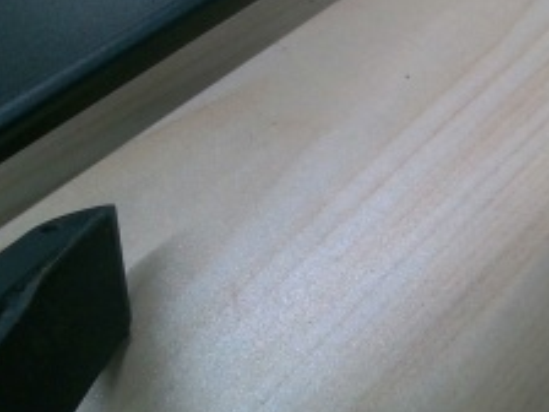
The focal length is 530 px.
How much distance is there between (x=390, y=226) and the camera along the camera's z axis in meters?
0.122

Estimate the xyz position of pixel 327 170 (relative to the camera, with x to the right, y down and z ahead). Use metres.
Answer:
(0.013, -0.009, 0.131)

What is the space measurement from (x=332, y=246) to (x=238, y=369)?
0.033 m

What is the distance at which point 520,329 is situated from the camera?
10.9cm

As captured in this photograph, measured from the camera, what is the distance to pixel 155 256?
0.122 meters

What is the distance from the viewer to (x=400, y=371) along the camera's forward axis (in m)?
0.109

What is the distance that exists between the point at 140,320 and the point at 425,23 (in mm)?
109

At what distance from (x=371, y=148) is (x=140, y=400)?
76mm

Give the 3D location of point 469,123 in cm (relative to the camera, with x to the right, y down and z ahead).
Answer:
(5.0, -2.1, 13.1)

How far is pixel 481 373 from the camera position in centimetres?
10.6

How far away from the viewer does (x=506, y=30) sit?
14.2 centimetres

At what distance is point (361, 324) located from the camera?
0.114 meters

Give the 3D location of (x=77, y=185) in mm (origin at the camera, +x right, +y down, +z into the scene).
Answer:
(-49, -5, 139)

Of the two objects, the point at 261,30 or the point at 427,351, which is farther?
the point at 261,30

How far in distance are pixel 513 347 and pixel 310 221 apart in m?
0.052

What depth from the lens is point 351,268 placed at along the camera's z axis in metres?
0.119

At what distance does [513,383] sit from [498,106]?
0.068 m

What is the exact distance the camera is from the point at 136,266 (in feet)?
0.387

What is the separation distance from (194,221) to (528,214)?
7.8cm

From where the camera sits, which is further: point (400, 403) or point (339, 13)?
point (339, 13)
